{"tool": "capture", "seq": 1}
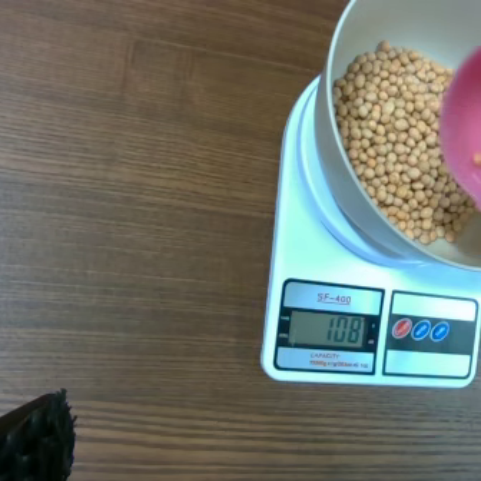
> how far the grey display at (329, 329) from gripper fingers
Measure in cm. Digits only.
19.4
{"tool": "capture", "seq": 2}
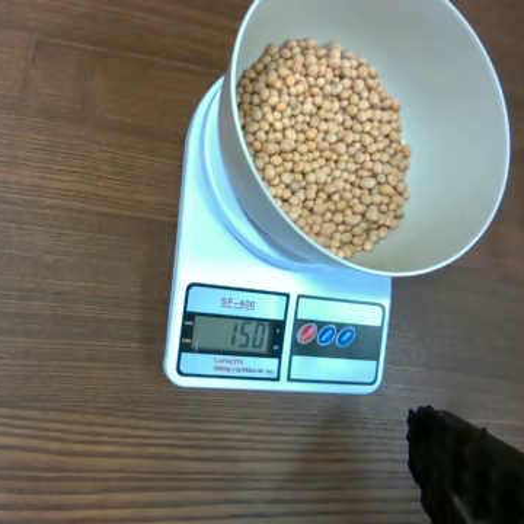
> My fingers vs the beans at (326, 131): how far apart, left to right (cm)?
7.3 to the right
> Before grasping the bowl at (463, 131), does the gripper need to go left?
no
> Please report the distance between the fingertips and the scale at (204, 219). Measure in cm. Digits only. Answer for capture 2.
19.8
